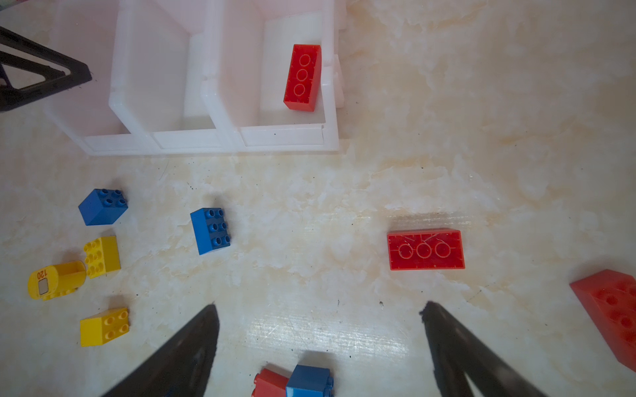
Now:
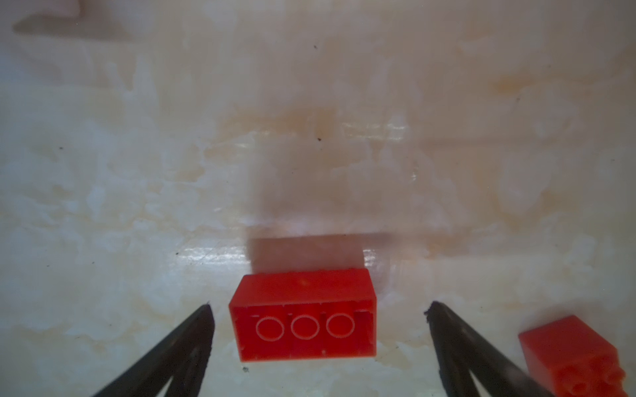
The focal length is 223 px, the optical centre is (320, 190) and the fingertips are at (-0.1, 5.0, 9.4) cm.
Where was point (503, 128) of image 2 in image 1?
[512, 157]
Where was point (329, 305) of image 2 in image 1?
[436, 236]
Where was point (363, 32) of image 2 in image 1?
[438, 127]
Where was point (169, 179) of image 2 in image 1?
[354, 188]
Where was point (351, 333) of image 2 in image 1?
[449, 254]
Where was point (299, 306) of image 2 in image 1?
[421, 237]
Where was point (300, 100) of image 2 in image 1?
[413, 153]
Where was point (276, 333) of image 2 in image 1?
[409, 254]
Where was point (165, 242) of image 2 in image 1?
[347, 218]
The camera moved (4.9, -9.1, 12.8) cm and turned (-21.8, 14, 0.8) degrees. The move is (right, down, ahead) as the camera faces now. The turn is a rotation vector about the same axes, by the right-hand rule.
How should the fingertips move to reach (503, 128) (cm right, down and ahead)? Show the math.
Match in image 1: (512, 157)
Lens distortion: small
With the camera's turn undone = (512, 157) rotated by (21.8, -14, -0.8) degrees = (448, 72)
Parallax in y = 72 − 128 = -56 px
Pixels from centre = 72 − 190 = -118 px
Depth = (focal length × move down − pixels from centre × move ahead) / parallax = (223 × (-9.1) − (-118) × 12.8) / (-56) = (-2029.3 − (-1510.4)) / (-56) = -518.9 / (-56) = 9.3 cm
Right of the camera ≈ 7.7 cm
Down from the camera ≈ -2.4 cm
Offset = (right, down, depth) − fingertips = (7.7, -2.4, 9.3) − (-0.1, 5.0, 9.4) = (7.8, -7.4, -0.1) cm
Between the fingers? no
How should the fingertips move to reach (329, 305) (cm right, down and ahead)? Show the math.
Match in image 1: (436, 236)
Lens distortion: small
With the camera's turn undone = (436, 236) rotated by (21.8, -14, -0.8) degrees = (373, 148)
Parallax in y = 148 − 305 = -157 px
Pixels from centre = 148 − 190 = -42 px
Depth = (focal length × move down − pixels from centre × move ahead) / parallax = (223 × (-9.1) − (-42) × 12.8) / (-157) = (-2029.3 − (-537.6)) / (-157) = -1491.7 / (-157) = 9.5 cm
Right of the camera ≈ 0.4 cm
Down from the camera ≈ 4.6 cm
Offset = (right, down, depth) − fingertips = (0.4, 4.6, 9.5) − (-0.1, 5.0, 9.4) = (0.5, -0.4, 0.1) cm
Between the fingers? yes
